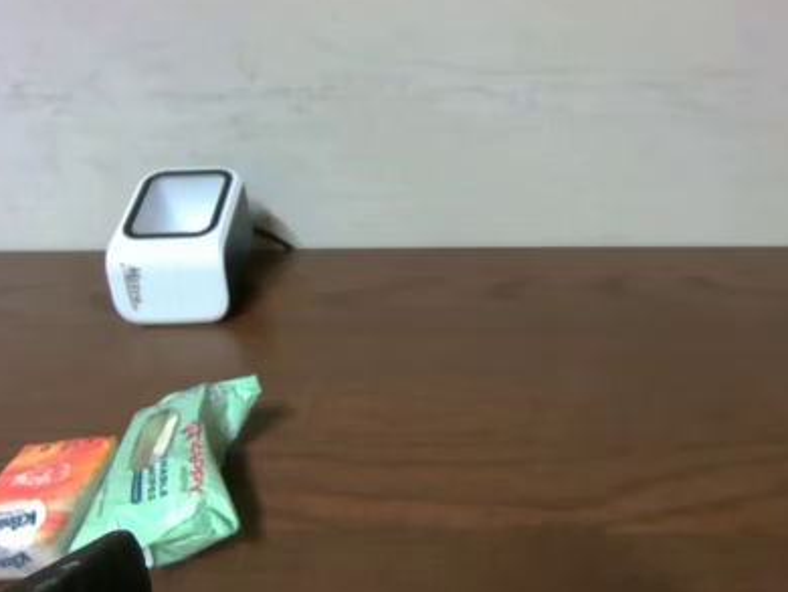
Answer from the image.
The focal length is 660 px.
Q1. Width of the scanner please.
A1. 10.6 cm

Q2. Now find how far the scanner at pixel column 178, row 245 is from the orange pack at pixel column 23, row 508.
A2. 22.7 cm

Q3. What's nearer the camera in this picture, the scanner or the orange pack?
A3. the orange pack

